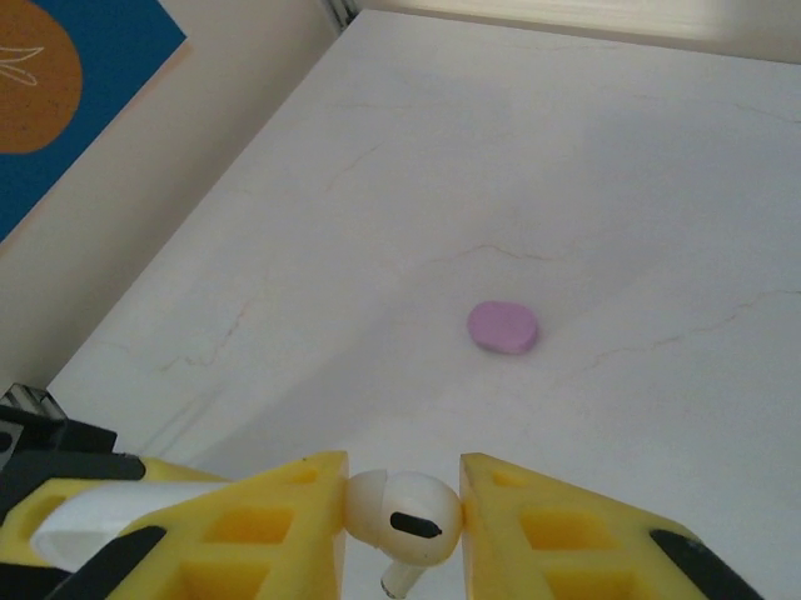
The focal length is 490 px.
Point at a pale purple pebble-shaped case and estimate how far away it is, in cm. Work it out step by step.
Pixel: (503, 326)
Opposite edges: (467, 324), (539, 330)
Span in pixels = sqrt((539 - 467)**2 + (330 - 324)**2) = 72 px
Real span ~ 6.1 cm
Distance from the camera = focal length * real span / span in pixels = 490 * 6.1 / 72 = 41.5 cm
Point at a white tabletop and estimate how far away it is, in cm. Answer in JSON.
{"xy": [601, 163], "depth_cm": 48.3}
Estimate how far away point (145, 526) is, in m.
0.064
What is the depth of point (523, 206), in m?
0.493
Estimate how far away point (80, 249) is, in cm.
63.5
